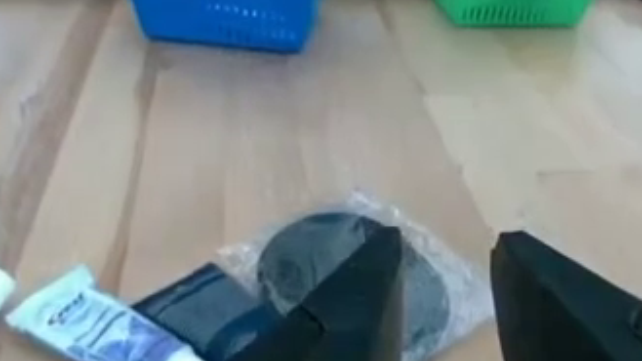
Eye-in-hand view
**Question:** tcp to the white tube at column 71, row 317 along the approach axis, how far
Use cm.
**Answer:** 12 centimeters

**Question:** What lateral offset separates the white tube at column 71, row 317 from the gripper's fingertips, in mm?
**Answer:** 136 millimeters to the left

